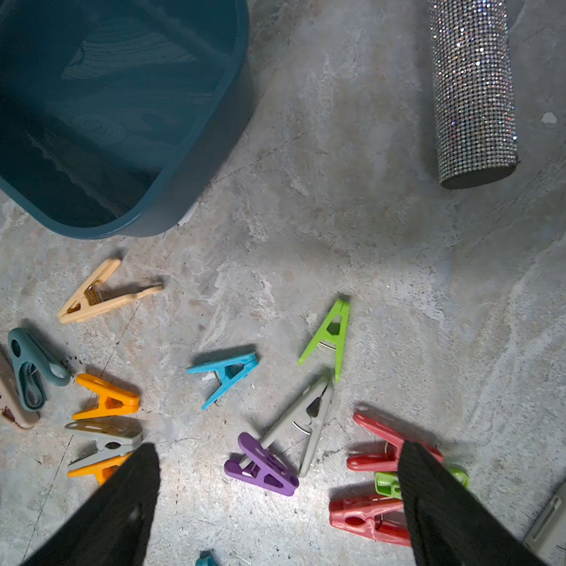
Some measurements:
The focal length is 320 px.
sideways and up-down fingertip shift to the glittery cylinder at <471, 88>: 11.1 cm to the right; 9.8 cm up.
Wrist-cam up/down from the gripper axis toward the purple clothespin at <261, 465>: Down.
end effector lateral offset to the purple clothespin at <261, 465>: 0.6 cm to the left.
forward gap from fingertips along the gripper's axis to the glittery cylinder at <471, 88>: 14.1 cm.
